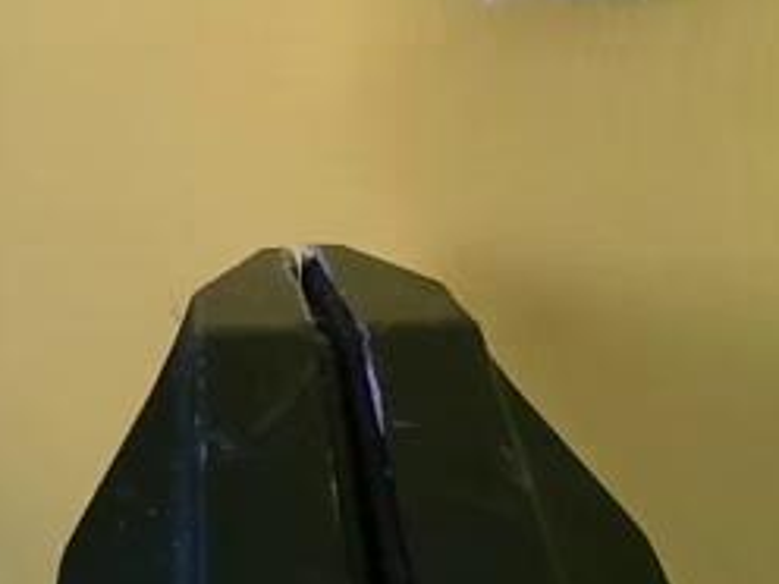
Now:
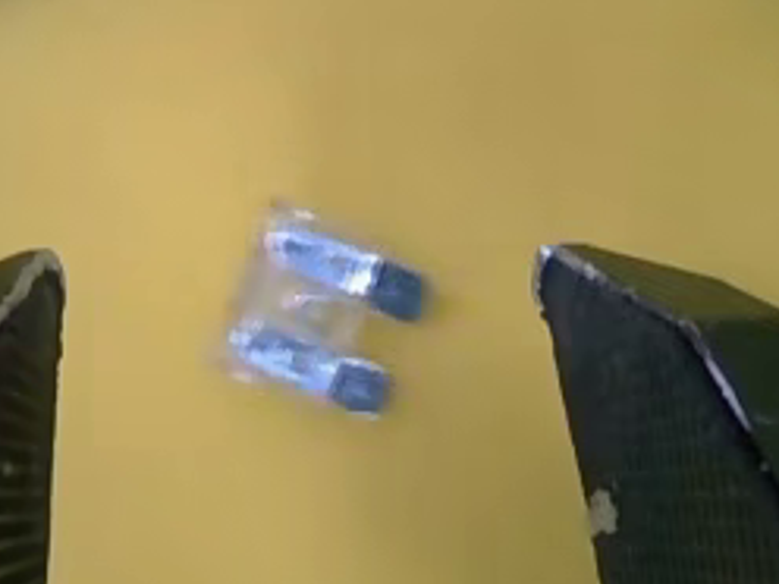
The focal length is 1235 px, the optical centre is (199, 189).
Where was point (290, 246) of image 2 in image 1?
out of view
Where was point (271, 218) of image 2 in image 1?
out of view
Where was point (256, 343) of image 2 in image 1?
out of view
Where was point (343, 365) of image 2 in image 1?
out of view
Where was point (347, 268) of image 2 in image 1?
out of view
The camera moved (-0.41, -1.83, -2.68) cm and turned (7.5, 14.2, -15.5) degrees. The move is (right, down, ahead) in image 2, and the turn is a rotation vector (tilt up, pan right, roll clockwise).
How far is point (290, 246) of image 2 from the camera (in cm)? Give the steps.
Match in image 1: out of view, so can't triangulate
Depth ≈ 12.5 cm
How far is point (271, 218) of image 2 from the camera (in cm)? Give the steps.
Match in image 1: out of view, so can't triangulate
Depth ≈ 12.8 cm
